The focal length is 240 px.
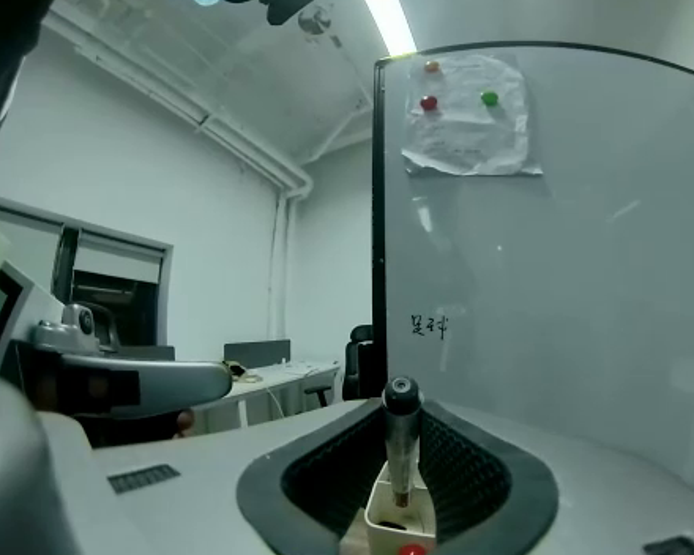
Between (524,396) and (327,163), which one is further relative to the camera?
(327,163)

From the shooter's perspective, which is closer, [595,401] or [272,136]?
[595,401]

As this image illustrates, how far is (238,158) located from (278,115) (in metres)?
0.73

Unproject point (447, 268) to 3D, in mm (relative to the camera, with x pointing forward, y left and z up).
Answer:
(290, -129, 12)

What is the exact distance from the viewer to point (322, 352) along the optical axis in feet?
8.29

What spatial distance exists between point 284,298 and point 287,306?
0.10m

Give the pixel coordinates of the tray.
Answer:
(399, 530)

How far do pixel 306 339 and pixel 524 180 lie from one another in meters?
2.62

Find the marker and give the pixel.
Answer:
[399,448]

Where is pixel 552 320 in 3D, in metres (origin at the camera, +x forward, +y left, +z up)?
(0.220, -0.247, -0.052)

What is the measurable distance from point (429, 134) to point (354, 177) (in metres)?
2.60

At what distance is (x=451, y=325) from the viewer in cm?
27.7

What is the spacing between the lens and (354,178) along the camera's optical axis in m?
2.75

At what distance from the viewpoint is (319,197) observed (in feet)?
9.60

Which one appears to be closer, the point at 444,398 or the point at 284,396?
the point at 444,398

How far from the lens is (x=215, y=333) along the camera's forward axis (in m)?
2.07

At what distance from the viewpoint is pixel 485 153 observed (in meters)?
0.29

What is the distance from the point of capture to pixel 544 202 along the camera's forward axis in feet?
0.80

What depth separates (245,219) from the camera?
8.246 ft
